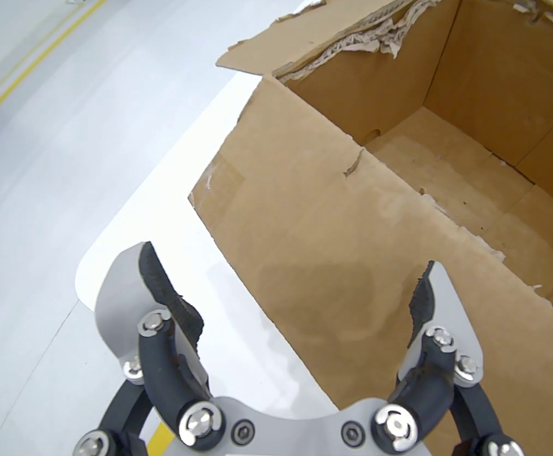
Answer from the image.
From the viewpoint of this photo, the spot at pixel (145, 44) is 71 inches away.
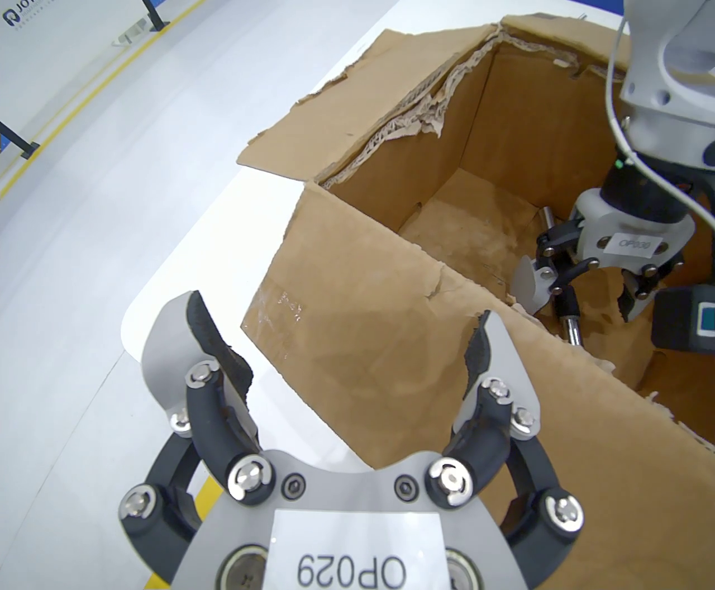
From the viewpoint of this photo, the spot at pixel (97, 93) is 71 inches away.
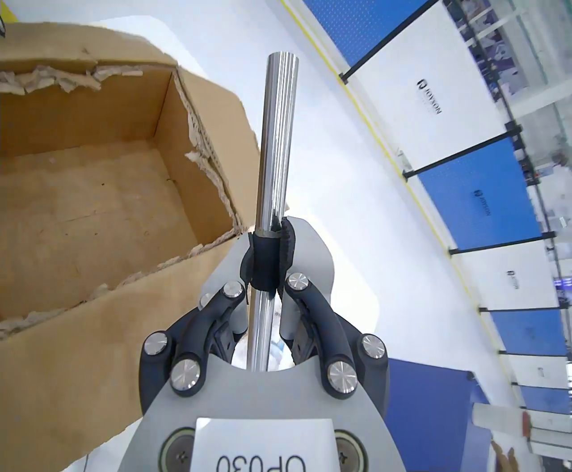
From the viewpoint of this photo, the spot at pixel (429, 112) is 85 inches away.
